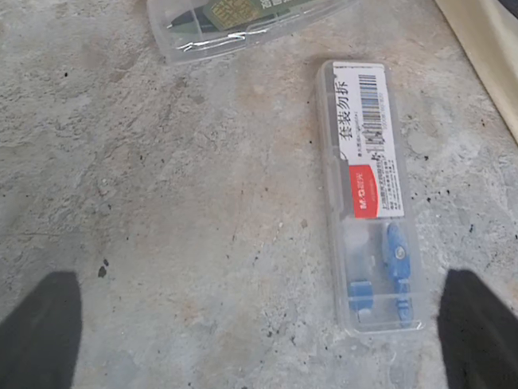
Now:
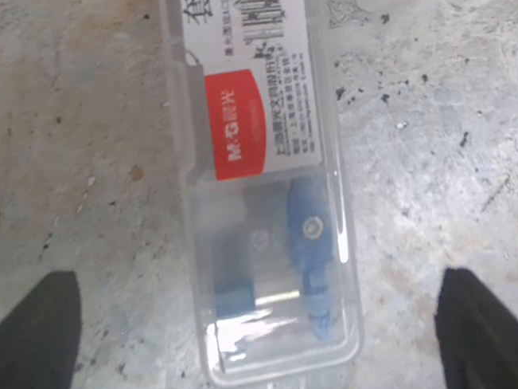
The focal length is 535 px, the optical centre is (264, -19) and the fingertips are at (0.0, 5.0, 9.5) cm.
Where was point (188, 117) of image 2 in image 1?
[339, 185]
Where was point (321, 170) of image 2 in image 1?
[403, 221]
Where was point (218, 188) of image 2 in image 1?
[355, 222]
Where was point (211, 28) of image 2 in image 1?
[351, 142]
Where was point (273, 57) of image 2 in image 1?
[379, 160]
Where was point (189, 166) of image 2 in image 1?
[340, 210]
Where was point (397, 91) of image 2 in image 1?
[434, 197]
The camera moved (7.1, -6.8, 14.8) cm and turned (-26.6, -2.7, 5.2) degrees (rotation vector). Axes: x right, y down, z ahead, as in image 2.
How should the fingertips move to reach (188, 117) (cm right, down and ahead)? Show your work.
Match in image 1: (339, 185)
Lens distortion: small, but non-square pixels can throw off triangulation
Estimated depth ~ 12.9 cm
Right of the camera ~ -1.8 cm
Down from the camera ~ 3.0 cm
Offset = (right, down, depth) - fingertips = (-1.8, 3.0, 12.9) - (0.0, 5.0, 9.5) = (-1.8, -2.0, 3.4) cm
Between the fingers? no
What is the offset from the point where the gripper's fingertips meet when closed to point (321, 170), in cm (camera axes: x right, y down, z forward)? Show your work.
Match in image 1: (403, 221)
Lens distortion: small
Corrected for the turn = (403, 221) rotated by (26.6, 2.7, -5.2) degrees = (427, -54)
Parallax in y = -54 - 170 = -224 px
Pixels from centre = -54 - (-19) = -35 px
Depth = (focal length * move down - pixels from centre * move ahead) / parallax = (535 * (-6.8) - (-35) * 14.8) / (-224) = (-3638 - (-518)) / (-224) = -3120 / (-224) = 13.9 cm
Right of the camera ~ 1.5 cm
Down from the camera ~ 4.6 cm
Offset = (right, down, depth) - fingertips = (1.5, 4.6, 13.9) - (0.0, 5.0, 9.5) = (1.5, -0.4, 4.4) cm
Between the fingers? no
